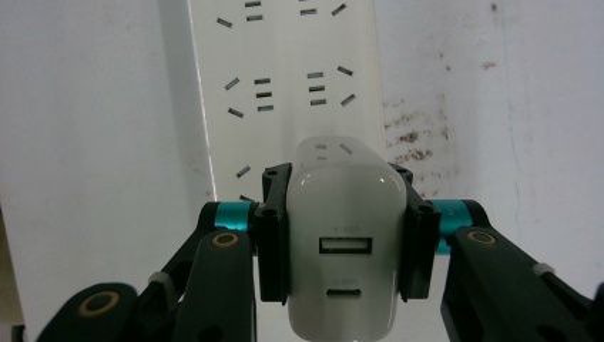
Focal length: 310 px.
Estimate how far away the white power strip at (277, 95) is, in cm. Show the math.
Actual span ≈ 8.4 cm
Endpoints: (203, 102), (379, 87)
Span in the image = sqrt((379 - 203)^2 + (102 - 87)^2) = 177 px
Depth = focal length * actual span / span in the image = 310 * 8.4 / 177 = 14.7 cm
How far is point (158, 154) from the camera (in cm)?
17.7
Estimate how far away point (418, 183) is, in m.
0.179
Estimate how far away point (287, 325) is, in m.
0.186
